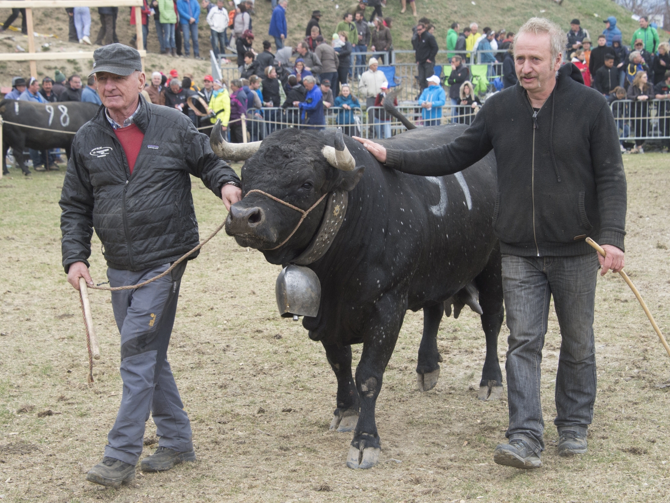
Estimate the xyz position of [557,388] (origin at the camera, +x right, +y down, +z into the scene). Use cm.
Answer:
(125, 77, 430)

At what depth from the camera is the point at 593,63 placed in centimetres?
1805

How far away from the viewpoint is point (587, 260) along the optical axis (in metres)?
3.99

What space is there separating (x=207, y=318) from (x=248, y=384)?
158 cm

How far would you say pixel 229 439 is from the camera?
179 inches

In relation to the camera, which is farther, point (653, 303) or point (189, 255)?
point (653, 303)

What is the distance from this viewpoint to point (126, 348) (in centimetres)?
382

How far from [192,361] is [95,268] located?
3341mm

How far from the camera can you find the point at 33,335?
6.45 metres

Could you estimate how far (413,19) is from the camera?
30293mm

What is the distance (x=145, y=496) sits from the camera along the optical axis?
3754 millimetres

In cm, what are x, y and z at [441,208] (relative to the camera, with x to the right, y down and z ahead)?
(67, -27, 480)

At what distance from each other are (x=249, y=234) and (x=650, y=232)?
7.32 m

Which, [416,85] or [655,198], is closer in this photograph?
[655,198]

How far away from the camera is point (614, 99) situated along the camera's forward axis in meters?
16.9

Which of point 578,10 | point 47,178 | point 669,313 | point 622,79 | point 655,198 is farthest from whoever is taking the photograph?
point 578,10

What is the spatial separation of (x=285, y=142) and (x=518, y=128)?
122 centimetres

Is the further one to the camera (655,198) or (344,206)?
(655,198)

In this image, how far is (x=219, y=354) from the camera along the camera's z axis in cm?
606

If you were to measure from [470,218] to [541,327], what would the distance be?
1.21m

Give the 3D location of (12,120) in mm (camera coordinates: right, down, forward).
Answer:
(-6205, -2512, 14590)

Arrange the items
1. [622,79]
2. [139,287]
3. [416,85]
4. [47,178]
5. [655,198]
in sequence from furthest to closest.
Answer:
[416,85], [622,79], [47,178], [655,198], [139,287]

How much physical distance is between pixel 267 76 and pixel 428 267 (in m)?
13.4
